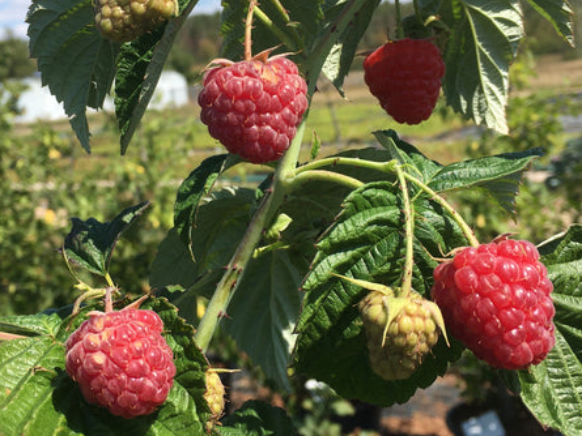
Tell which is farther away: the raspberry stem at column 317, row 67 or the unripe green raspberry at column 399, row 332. raspberry stem
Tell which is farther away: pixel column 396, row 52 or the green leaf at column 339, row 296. pixel column 396, row 52
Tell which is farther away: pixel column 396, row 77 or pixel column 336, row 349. pixel column 396, row 77
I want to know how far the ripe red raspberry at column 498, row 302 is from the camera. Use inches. 7.7
